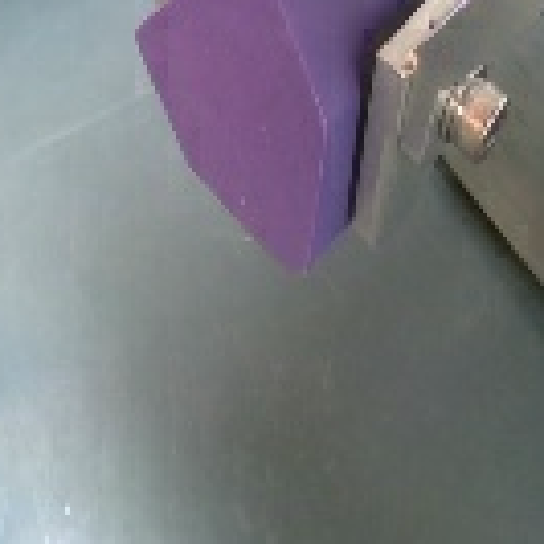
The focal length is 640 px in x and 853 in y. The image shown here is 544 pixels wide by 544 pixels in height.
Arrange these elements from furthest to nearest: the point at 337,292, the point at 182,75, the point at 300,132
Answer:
the point at 337,292
the point at 182,75
the point at 300,132

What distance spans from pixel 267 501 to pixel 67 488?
0.06m

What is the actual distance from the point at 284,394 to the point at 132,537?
0.203ft

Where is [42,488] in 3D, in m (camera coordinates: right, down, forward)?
(-0.073, 0.052, 0.204)

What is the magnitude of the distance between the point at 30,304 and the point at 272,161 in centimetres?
14.0

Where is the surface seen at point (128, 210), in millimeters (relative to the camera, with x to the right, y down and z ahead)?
(-58, -19, 256)

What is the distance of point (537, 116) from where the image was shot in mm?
251

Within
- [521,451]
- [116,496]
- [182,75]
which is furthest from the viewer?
[521,451]

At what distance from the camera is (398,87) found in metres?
0.10

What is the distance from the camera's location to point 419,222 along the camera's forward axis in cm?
26.6

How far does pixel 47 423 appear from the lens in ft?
0.70

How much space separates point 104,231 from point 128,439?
67 millimetres

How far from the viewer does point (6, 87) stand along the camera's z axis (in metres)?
0.28

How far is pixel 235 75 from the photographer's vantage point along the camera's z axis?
12.4cm

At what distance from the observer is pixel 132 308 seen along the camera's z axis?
236 mm

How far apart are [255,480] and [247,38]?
0.418ft

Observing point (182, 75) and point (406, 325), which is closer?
point (182, 75)

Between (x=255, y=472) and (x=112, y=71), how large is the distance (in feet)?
0.51

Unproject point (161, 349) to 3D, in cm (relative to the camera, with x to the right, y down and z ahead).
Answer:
(-4.0, 2.1, 23.0)

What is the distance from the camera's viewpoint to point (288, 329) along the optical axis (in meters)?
0.24

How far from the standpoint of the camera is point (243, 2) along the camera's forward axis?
113 mm

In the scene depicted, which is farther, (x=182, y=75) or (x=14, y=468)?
(x=14, y=468)

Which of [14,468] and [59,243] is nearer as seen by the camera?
[14,468]
